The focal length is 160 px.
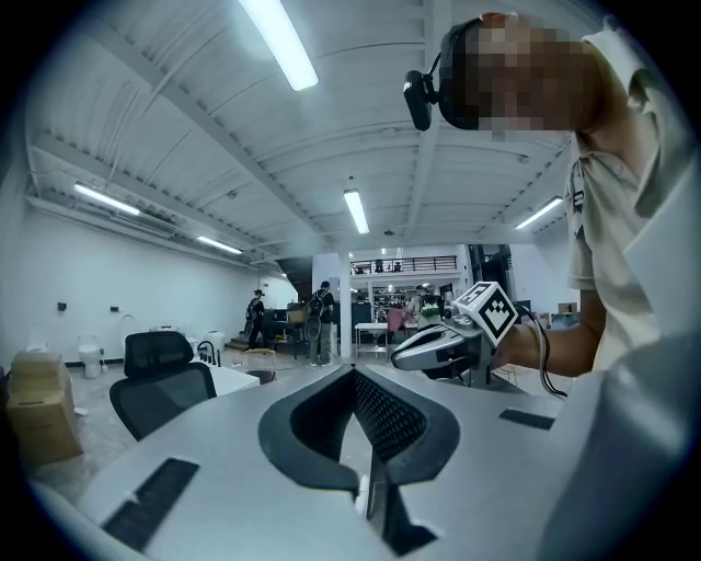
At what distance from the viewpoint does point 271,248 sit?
166.93 inches

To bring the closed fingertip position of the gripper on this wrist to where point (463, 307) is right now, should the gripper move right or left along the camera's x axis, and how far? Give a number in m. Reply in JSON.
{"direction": "right", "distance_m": 0.156}

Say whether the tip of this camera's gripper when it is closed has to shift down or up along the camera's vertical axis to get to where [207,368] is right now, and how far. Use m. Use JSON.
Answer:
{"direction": "down", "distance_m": 0.408}

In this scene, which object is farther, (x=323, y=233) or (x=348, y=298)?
(x=348, y=298)

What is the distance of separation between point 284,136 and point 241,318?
5.429m

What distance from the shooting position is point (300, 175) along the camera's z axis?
193.8 cm

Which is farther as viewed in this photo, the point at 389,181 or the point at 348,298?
the point at 348,298

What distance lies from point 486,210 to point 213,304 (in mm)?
7025

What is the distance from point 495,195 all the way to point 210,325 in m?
7.128

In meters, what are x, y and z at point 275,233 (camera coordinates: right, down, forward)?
(-1.809, -1.212, 3.670)

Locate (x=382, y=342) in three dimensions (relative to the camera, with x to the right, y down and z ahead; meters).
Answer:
(0.753, 1.389, 3.829)

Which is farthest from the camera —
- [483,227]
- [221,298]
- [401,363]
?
[221,298]

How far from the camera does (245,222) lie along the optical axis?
118.81 inches

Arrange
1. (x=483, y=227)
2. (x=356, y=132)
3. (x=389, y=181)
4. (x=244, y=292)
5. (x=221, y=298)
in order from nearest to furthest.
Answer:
(x=356, y=132) → (x=389, y=181) → (x=483, y=227) → (x=221, y=298) → (x=244, y=292)

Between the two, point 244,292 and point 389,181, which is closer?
point 389,181

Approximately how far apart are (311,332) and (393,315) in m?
1.967

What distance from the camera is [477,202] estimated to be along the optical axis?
2.343 meters

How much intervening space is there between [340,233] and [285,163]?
2164mm

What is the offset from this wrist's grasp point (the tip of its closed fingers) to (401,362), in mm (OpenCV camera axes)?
(61, 54, 103)

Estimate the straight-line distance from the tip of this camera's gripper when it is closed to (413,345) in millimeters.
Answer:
168

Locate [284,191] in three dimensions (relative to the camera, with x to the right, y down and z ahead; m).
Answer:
(-1.001, -1.397, 2.190)

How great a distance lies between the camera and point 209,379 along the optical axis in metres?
0.659

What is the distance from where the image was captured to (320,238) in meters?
3.670

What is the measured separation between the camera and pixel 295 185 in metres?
2.122

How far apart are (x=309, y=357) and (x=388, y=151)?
417.3 cm

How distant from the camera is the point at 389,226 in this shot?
10.995ft

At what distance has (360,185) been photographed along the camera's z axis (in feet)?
7.203
